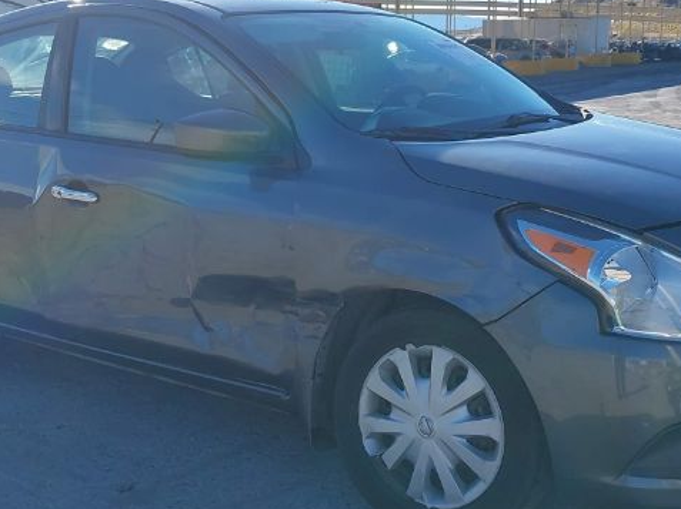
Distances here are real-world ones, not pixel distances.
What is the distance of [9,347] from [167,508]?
2.15 meters

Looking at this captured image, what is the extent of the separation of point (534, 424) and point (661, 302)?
494 mm

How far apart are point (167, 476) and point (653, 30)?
7660 cm

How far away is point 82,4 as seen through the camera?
13.7ft

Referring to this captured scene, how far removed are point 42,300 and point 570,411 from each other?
229 cm

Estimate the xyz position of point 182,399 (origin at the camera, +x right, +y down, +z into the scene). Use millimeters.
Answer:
(-685, 629, 4504)

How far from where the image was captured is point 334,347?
334cm

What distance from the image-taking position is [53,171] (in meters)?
4.05

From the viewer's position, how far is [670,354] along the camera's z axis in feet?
8.95

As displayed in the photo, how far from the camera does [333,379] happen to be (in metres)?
3.38

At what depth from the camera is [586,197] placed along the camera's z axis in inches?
117

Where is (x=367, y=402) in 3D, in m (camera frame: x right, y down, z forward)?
(0.08, 0.46, 3.26)

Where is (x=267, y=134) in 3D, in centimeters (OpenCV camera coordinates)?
(-24, -40, 344)

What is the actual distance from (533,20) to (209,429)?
4294cm

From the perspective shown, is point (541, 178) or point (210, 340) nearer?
point (541, 178)

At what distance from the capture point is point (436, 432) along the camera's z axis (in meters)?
3.12

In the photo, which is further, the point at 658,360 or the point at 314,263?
the point at 314,263

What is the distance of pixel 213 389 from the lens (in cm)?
368

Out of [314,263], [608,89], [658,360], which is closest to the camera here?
[658,360]

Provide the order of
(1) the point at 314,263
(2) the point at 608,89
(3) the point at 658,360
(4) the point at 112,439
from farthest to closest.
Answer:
1. (2) the point at 608,89
2. (4) the point at 112,439
3. (1) the point at 314,263
4. (3) the point at 658,360

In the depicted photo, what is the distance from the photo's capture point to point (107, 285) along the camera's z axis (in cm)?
391

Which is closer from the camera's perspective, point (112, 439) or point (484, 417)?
point (484, 417)

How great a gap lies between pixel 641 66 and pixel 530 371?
150 feet
